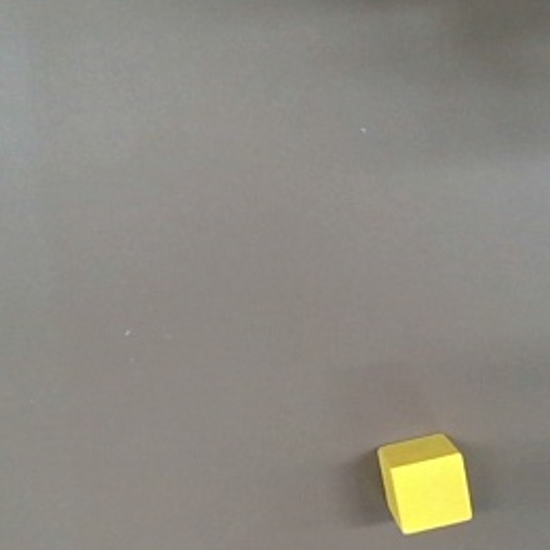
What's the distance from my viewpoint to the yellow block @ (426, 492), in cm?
54.9 centimeters
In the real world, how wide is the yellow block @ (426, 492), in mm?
55 millimeters
